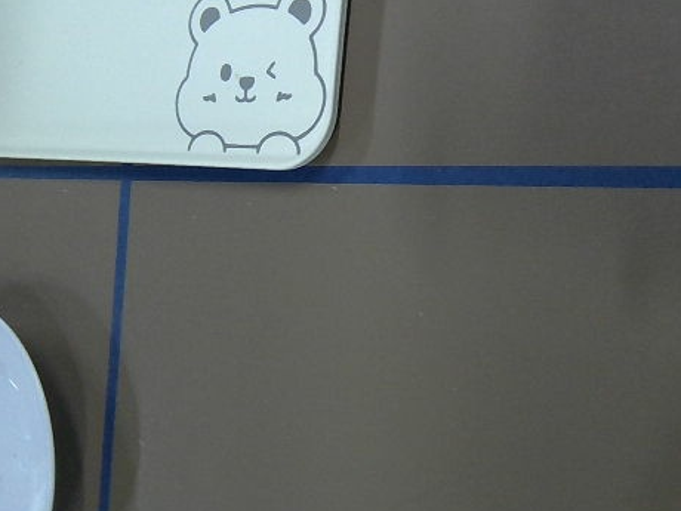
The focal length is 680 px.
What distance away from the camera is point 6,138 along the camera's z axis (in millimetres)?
546

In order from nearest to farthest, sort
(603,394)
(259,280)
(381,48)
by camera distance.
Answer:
(603,394) → (381,48) → (259,280)

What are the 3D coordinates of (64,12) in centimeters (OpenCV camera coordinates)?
(-20.3, -17.9, 51.7)

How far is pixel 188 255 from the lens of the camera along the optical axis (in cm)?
44.5

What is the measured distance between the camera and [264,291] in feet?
1.35

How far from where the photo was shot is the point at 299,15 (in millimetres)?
404

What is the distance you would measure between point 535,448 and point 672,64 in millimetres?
187

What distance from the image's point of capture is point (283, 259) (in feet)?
1.33

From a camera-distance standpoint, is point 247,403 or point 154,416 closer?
point 247,403

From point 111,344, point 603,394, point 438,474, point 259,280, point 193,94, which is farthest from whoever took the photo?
point 111,344

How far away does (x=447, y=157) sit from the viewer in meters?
0.35

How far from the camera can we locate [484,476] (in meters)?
0.34

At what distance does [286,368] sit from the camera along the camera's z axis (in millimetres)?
401

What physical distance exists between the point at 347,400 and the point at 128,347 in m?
0.17

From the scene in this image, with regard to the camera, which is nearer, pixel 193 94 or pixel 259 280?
pixel 259 280

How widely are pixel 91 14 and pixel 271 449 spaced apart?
0.33m

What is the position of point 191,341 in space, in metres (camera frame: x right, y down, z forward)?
(-0.095, 0.055, 0.441)

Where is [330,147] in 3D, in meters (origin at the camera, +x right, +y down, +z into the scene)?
(-0.005, -0.061, 0.391)

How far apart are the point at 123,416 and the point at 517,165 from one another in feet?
1.02

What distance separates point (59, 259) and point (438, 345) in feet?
1.00

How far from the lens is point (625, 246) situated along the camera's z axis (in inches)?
12.00

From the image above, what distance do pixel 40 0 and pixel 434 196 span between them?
0.36m

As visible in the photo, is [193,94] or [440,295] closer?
[440,295]
